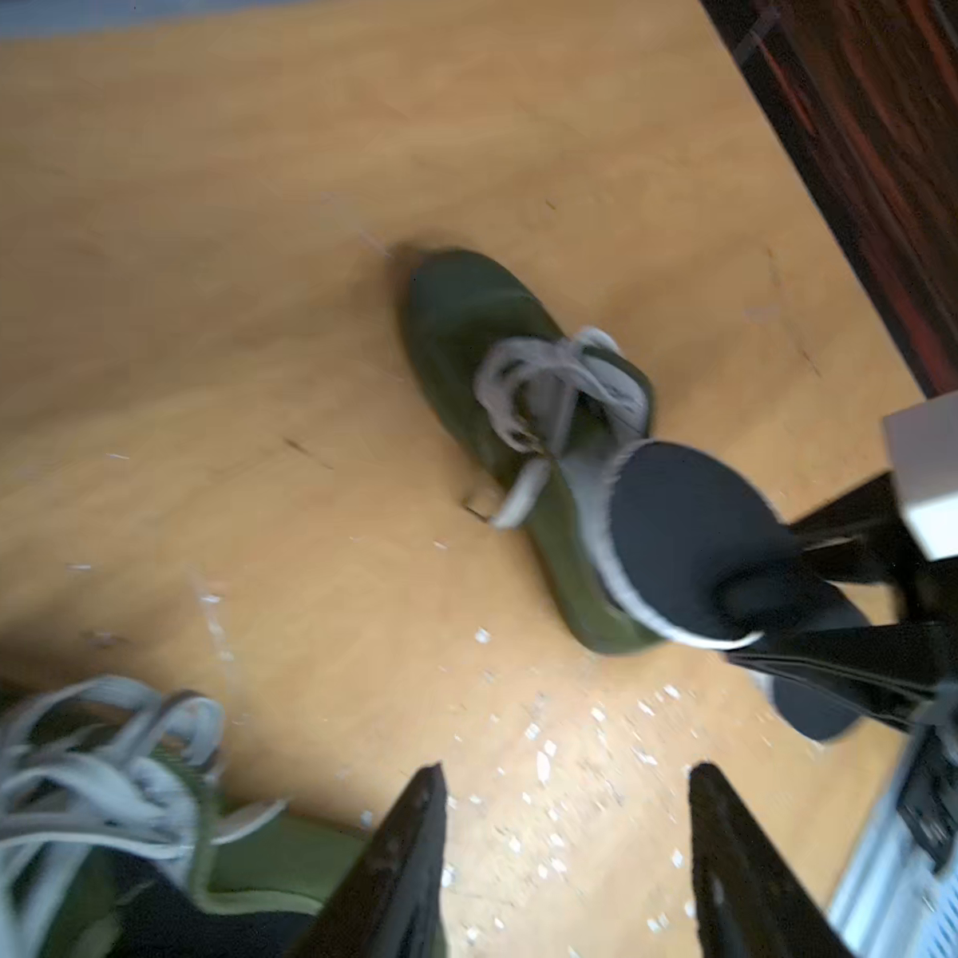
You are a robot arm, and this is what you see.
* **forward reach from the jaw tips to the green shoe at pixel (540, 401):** 8 inches
